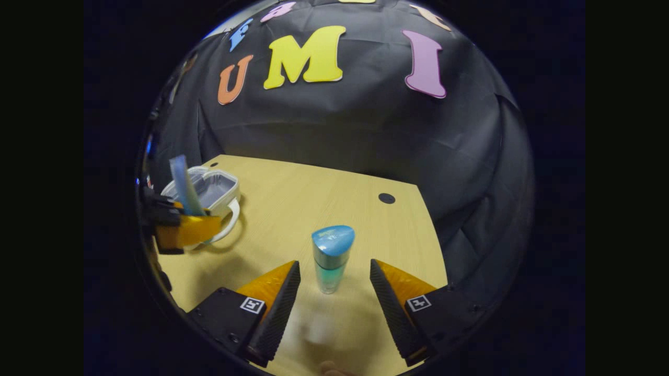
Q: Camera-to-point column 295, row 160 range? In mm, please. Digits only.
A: 725
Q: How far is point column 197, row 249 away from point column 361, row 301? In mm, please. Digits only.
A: 389
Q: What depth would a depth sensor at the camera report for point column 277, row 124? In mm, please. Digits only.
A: 619
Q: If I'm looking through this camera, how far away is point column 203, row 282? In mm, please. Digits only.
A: 244
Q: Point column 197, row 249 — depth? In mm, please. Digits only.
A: 306
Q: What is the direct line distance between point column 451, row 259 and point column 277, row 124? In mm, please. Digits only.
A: 1255
